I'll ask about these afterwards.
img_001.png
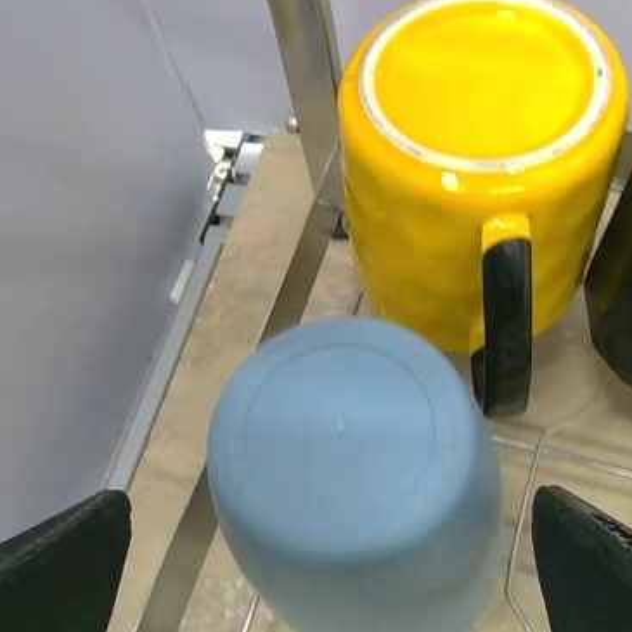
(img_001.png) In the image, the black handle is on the right.
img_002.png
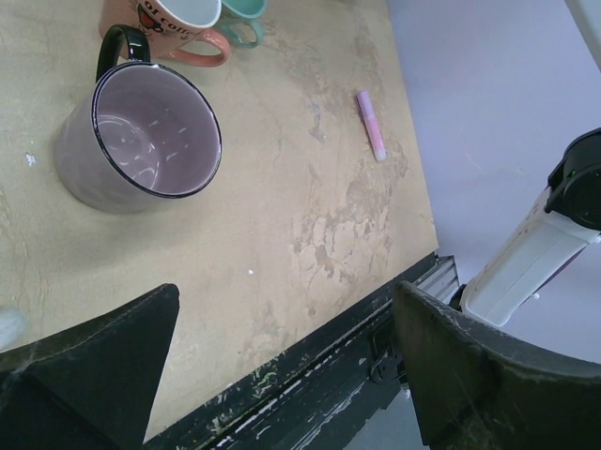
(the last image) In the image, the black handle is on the left.
